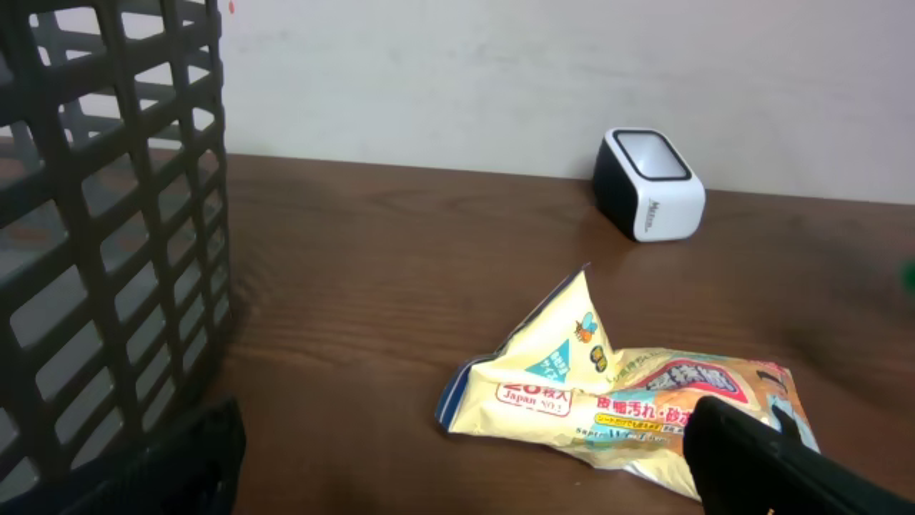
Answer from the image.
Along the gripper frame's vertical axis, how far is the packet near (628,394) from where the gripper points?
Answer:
103mm down
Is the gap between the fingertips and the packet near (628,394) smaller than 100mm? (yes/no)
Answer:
no
